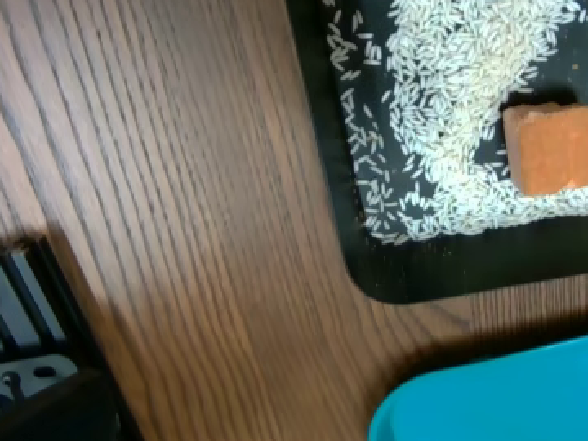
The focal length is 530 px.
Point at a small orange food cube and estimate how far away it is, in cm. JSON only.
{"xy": [554, 134], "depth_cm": 22.2}
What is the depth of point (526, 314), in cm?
29.0
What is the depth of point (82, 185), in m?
0.25
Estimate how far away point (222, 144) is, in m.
0.24
